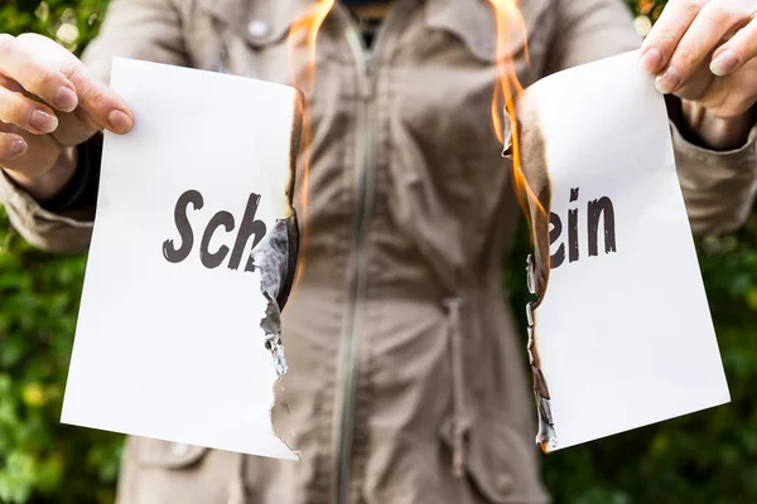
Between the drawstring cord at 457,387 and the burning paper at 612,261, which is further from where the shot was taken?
the drawstring cord
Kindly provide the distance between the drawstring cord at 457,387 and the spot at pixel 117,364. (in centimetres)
31.7 cm
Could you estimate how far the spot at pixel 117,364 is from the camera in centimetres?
79.6 cm
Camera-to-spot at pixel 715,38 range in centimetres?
81.1 cm
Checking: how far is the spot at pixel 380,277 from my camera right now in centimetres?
102.0 cm
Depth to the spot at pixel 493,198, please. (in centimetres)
105.2 cm
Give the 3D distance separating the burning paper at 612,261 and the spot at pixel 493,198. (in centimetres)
26.0 cm
